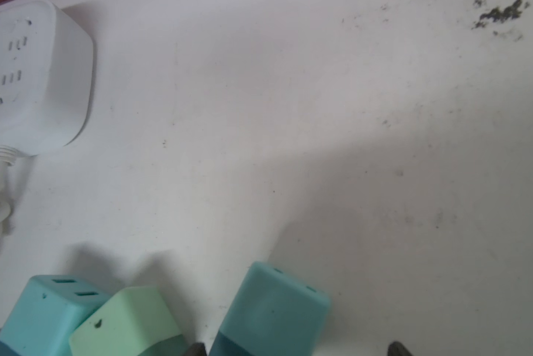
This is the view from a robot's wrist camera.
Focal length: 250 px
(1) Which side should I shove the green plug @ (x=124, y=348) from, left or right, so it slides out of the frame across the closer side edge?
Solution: right
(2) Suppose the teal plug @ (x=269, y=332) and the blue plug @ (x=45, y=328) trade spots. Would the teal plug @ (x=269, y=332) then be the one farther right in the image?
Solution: no
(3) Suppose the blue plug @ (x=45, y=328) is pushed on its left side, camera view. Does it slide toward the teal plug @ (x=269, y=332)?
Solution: yes
